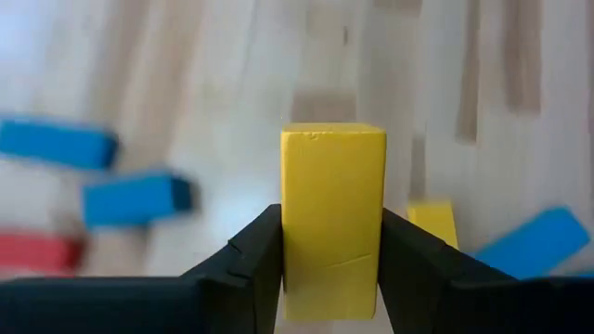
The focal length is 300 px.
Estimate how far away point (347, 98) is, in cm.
22.5
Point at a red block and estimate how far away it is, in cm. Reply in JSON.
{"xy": [40, 253], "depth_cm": 20.7}
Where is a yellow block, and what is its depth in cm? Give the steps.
Pixel: (332, 152)
Endpoints: (282, 221), (380, 221)
Apparent span = 380 - 282 = 98 px
Real span ~ 2.9 cm
Depth = focal length * real span / apparent span = 300 * 2.9 / 98 = 8.9 cm
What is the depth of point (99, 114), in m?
0.239
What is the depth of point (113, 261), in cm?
21.7
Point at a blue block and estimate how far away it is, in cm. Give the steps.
Pixel: (77, 147)
Endpoints: (54, 162), (61, 124)
Apparent span = sqrt((61 - 54)**2 + (162 - 124)**2) = 39 px
Real span ~ 2.9 cm
Depth = focal length * real span / apparent span = 300 * 2.9 / 39 = 22.3 cm
